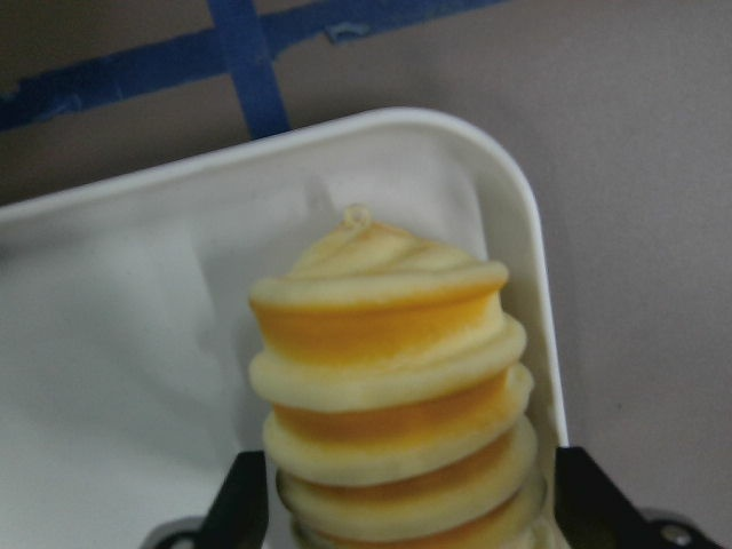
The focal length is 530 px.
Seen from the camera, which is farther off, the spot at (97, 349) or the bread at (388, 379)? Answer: The spot at (97, 349)
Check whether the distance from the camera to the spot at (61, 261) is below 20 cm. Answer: Yes
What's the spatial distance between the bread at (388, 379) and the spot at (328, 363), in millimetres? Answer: 12 mm
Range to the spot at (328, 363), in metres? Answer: 0.108 m
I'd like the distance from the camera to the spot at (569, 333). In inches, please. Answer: 6.0 in
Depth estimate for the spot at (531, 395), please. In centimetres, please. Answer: 14.8 cm
